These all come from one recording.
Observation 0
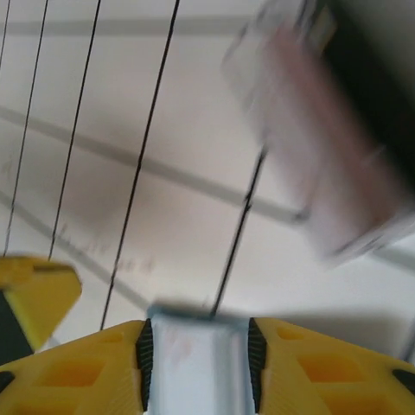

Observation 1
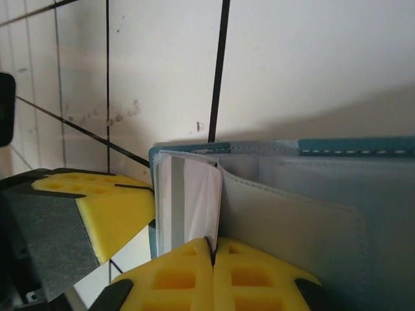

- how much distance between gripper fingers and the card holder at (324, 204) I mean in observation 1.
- 4.3cm.
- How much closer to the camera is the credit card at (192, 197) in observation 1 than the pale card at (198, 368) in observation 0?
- 10.1cm.
